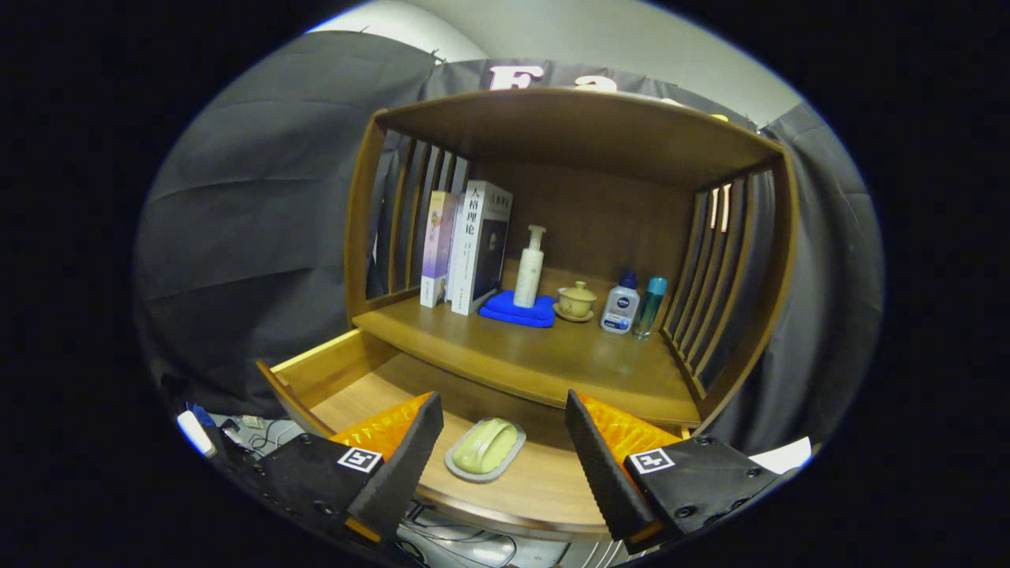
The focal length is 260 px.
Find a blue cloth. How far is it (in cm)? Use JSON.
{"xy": [534, 316], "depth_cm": 45.1}
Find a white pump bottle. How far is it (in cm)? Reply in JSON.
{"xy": [531, 263], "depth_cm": 48.5}
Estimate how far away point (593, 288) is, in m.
0.56
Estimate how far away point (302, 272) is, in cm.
67.7
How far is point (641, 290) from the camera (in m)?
0.52
